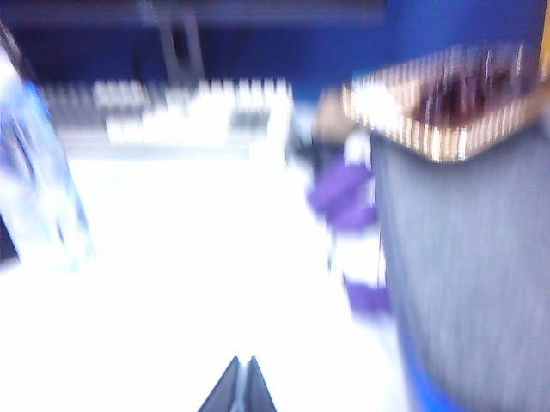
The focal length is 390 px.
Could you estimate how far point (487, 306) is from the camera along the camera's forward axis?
202mm

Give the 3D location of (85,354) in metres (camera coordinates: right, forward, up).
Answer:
(-0.131, 0.265, -0.102)

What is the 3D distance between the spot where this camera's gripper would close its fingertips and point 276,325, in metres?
0.190

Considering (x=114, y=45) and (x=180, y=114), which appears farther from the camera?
(x=114, y=45)

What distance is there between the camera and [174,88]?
0.616 meters

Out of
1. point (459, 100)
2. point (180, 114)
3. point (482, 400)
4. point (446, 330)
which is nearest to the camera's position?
point (482, 400)

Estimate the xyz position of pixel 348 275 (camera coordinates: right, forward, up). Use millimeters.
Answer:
(54, 305, -56)

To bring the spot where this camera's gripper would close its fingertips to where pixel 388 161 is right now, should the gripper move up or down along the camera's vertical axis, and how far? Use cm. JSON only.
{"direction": "up", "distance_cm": 7.4}

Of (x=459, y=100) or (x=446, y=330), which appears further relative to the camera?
(x=459, y=100)

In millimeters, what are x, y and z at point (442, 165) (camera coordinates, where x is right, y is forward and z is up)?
(135, 326, 33)

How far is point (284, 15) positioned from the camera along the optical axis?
497 mm

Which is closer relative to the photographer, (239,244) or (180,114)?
(239,244)

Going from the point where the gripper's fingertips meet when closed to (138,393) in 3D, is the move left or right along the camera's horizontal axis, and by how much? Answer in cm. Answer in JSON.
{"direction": "left", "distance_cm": 7.7}

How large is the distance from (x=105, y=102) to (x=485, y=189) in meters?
0.531

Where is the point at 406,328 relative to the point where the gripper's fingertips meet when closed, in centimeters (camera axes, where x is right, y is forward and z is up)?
(7.2, 9.9, -2.4)

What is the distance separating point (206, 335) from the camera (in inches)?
10.83

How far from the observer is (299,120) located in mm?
640

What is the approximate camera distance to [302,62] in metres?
0.656

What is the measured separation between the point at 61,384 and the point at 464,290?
0.817ft

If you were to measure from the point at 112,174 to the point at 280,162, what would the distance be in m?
0.213

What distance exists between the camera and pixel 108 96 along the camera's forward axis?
0.604 meters

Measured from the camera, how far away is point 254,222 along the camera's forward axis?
15.41 inches

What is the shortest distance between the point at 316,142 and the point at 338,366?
0.992 feet

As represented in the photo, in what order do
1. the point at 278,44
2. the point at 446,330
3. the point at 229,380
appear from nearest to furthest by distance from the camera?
the point at 229,380 → the point at 446,330 → the point at 278,44

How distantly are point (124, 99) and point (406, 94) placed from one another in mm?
418

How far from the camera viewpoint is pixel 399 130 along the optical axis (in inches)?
12.60

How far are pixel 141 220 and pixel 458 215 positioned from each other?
0.298 metres
